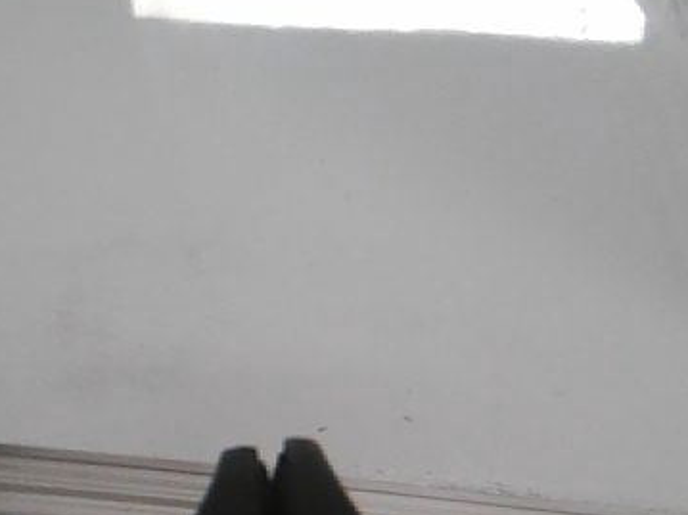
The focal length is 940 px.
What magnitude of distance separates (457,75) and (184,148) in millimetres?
79

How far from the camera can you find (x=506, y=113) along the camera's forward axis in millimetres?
263

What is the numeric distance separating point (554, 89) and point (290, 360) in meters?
0.10

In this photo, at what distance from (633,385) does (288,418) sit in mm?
87

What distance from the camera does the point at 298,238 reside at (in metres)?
0.25

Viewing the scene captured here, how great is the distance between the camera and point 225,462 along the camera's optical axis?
4.26 inches

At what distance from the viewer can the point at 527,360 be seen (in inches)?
9.63

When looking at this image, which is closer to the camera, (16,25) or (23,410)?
(23,410)

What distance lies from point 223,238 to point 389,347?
0.175ft

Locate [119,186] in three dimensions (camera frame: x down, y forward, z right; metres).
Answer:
(-0.020, 0.255, -0.062)

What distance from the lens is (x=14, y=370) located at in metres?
0.24

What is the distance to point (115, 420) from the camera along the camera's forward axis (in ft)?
0.78

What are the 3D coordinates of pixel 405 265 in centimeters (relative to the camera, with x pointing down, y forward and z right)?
(0.2, 25.2, 1.6)

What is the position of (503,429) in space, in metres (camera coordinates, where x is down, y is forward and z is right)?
(0.043, 0.240, 0.040)

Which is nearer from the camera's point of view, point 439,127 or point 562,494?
point 562,494

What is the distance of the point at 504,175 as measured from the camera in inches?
10.18

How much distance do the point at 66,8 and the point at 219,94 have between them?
0.05 metres

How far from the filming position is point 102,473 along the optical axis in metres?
0.23

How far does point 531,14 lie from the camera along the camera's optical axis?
0.27 m

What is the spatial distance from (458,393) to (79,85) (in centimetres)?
13.5
